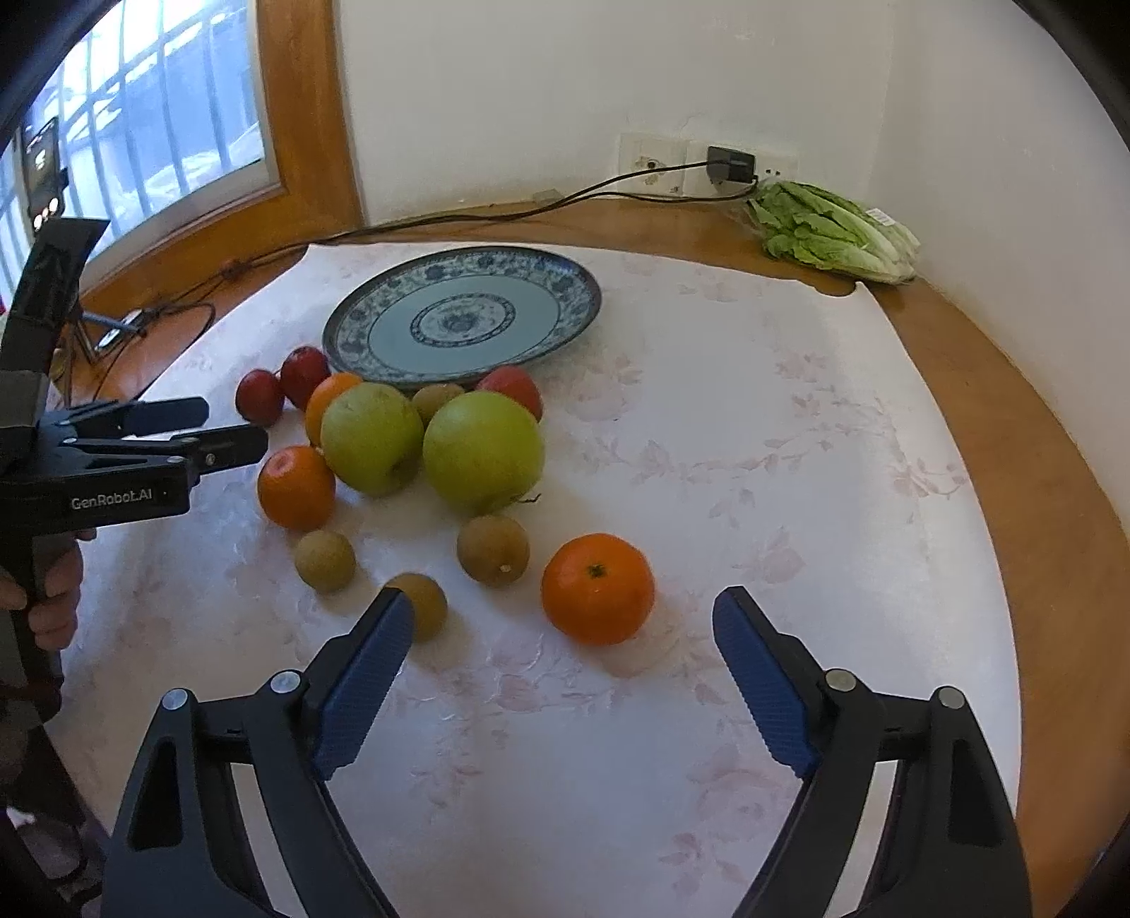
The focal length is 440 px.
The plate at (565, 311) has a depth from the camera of 10 inches.
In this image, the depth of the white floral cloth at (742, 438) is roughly 8 inches.
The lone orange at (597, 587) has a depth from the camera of 5 inches.
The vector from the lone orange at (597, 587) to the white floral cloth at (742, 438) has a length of 5 inches.
